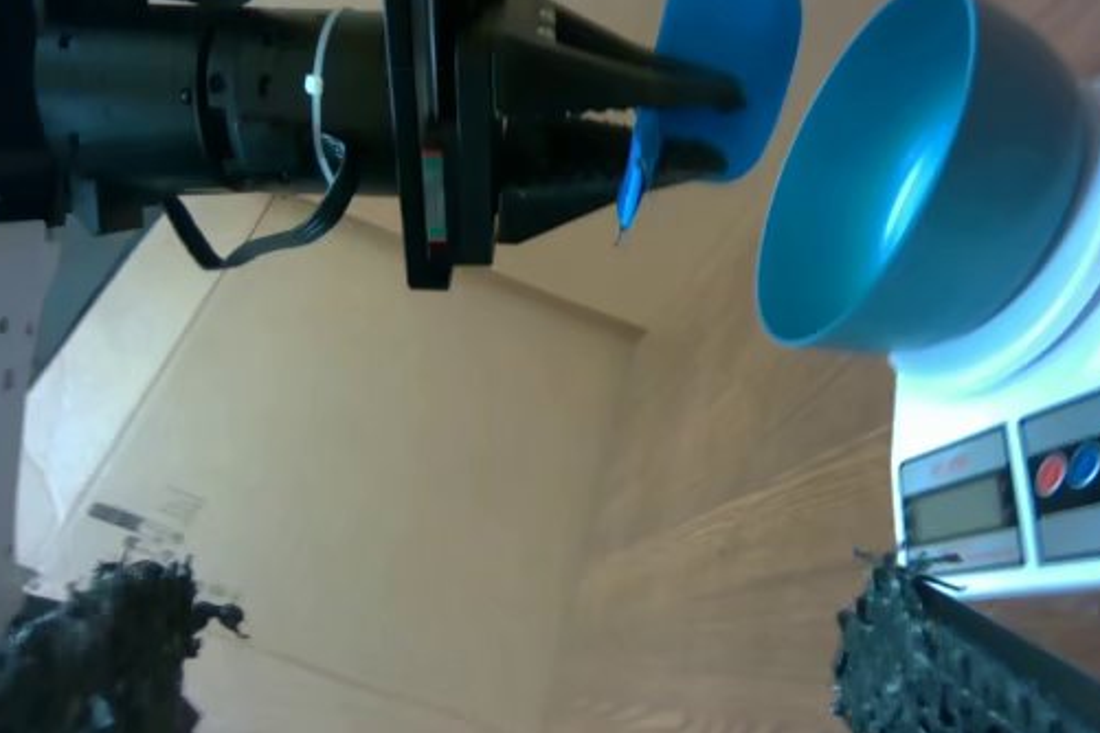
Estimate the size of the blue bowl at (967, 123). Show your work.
Physical size ≈ 13.6 cm
Opposite edges: (824, 346), (1024, 26)
Size in the image = √((1024 - 824)² + (346 - 26)²) = 377 px
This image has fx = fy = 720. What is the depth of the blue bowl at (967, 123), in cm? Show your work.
Depth = focal length · physical size / size in the image = 720 · 13.6 / 377 = 26.0 cm
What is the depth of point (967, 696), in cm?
7.2
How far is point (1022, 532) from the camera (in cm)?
26.7
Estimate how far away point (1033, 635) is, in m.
0.27
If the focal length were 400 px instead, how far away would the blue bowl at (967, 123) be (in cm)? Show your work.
Depth = focal length · physical size / size in the image = 400 · 13.6 / 377 = 14.4 cm
